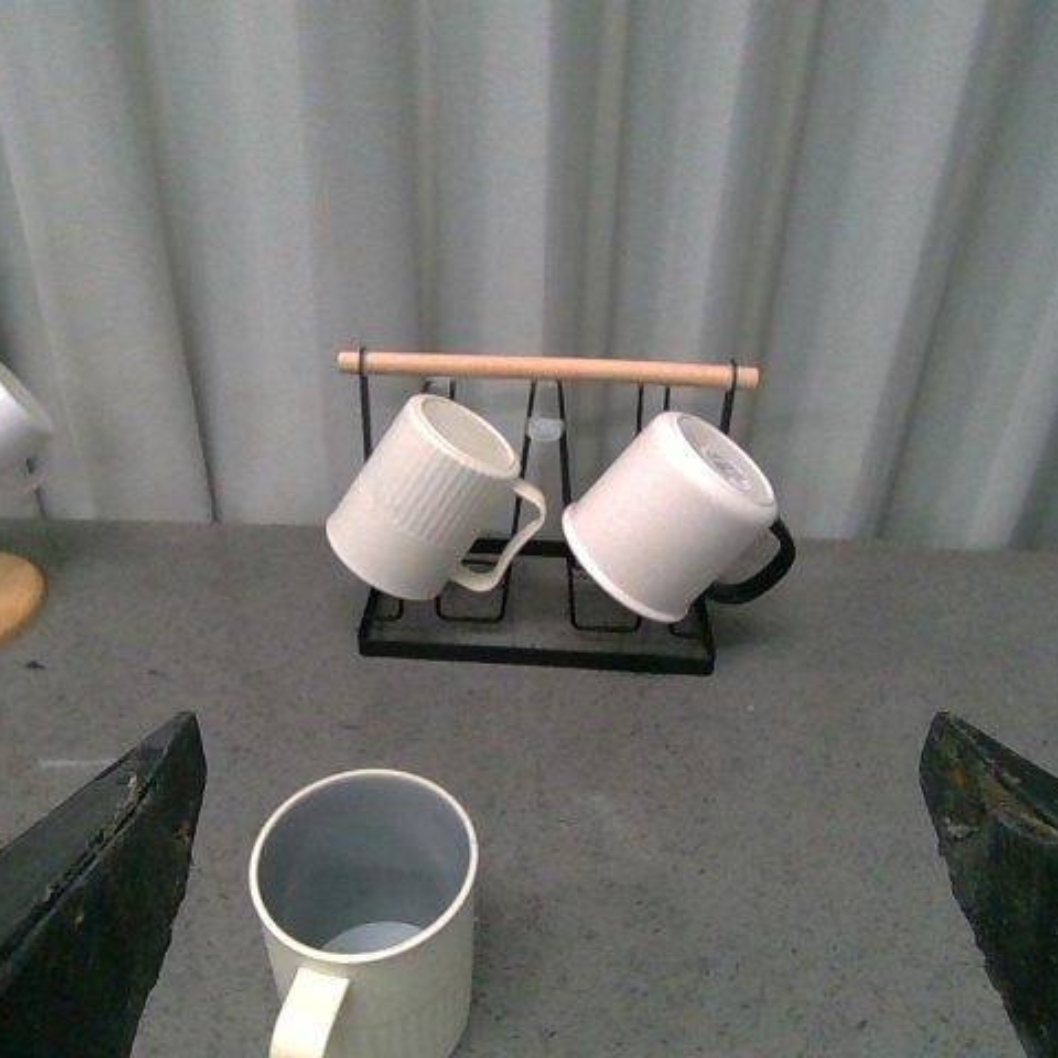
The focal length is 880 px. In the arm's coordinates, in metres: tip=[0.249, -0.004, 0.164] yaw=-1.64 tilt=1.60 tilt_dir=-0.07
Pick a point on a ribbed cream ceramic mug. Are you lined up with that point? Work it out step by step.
Ribbed cream ceramic mug: pixel (364, 891)
Where the gripper would land if it went straight down: below the picture
Offset right in the picture ≈ -0.054 m
Offset up in the picture ≈ 0.186 m
Picture right, in the arm's axes = (cos(yaw), sin(yaw)) = (cos(-1.64), sin(-1.64)) = (-0.069, -0.998)
Picture up, in the arm's axes = (-sin(yaw), cos(yaw)) = (0.998, -0.069)
Move = offset right × picture right + offset up × picture up = -0.054 × (-0.069, -0.998) + 0.186 × (0.998, -0.069) = (0.189, 0.041) m
New position = tip + move = (0.249, -0.004) + (0.189, 0.041) = (0.438, 0.037) m
Distance to move = √(0.189² + 0.041²) = 0.193 m
Lined up (within 0.02 m)? 0.193 ≥ 0.02, so no
